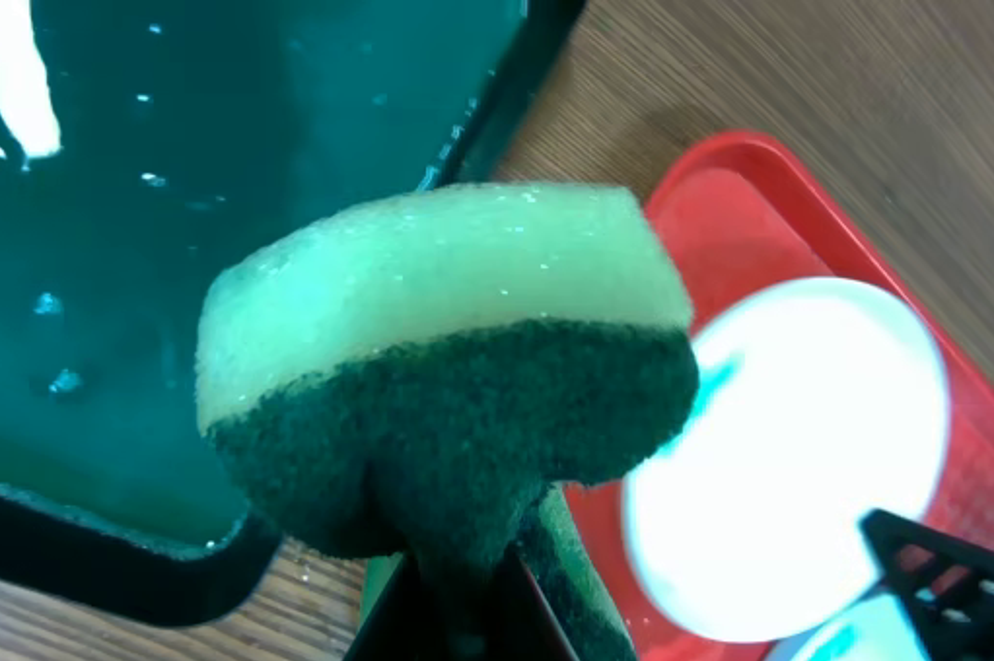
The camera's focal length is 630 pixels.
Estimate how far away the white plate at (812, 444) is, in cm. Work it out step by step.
Physical span ≈ 19.6 cm
Edges: (706, 635), (877, 288)
Apparent span = √((877 − 706)² + (635 − 288)²) = 387 px
Depth = focal length × physical span ÷ apparent span = 630 × 19.6 ÷ 387 = 31.9 cm
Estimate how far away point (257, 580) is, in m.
0.207
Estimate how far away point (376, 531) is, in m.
0.081
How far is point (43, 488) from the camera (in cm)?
21.6
